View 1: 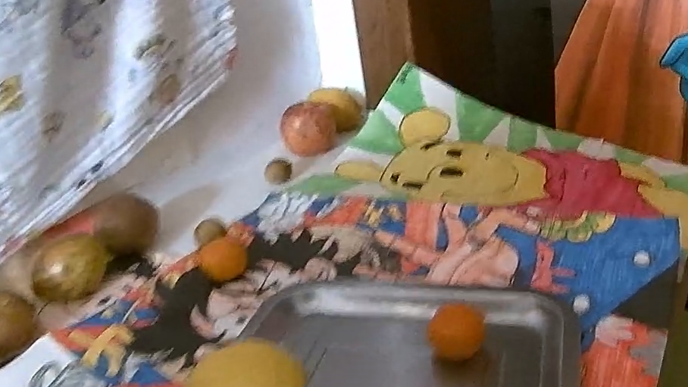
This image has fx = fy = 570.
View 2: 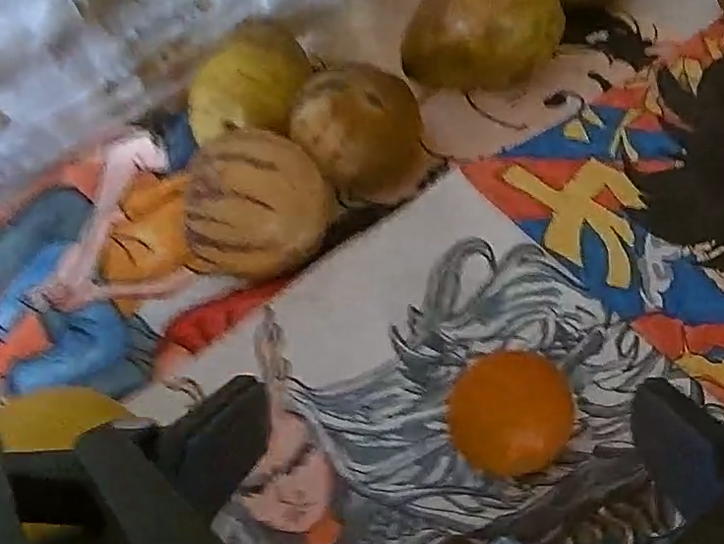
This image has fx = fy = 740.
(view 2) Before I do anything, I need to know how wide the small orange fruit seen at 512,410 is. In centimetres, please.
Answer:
3.4 cm
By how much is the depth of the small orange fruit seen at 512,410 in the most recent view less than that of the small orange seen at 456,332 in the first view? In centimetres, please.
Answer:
12.1 cm
